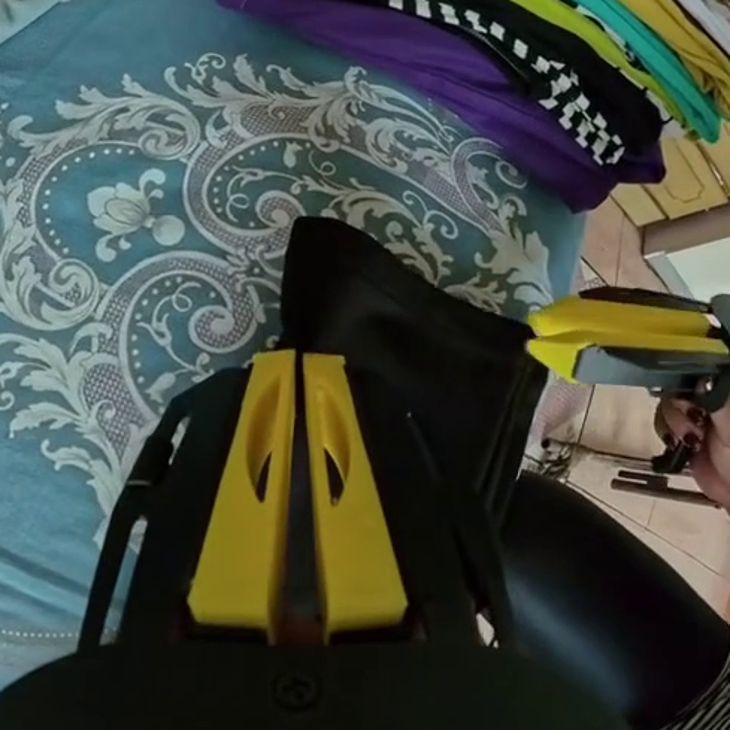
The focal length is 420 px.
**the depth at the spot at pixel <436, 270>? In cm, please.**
35.5 cm.

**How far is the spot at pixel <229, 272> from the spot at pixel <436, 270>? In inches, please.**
6.8 in.

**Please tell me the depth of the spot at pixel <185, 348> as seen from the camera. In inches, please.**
10.7 in.

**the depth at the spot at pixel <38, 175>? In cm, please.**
22.6 cm.

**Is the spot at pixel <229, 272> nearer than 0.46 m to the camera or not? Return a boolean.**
True

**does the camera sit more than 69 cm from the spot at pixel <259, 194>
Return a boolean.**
False

